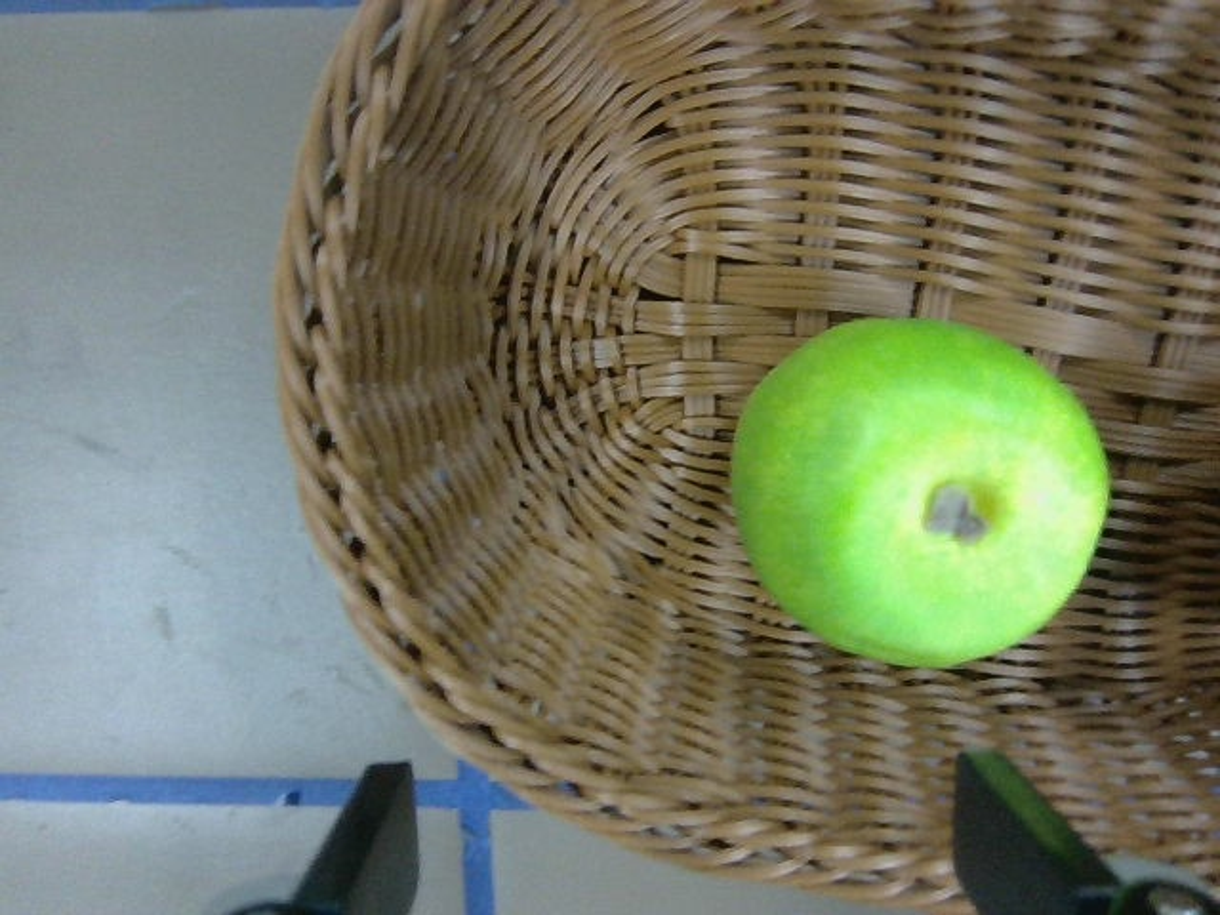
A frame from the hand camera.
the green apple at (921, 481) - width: 3.1 inches.
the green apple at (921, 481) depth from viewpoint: 7.0 inches.
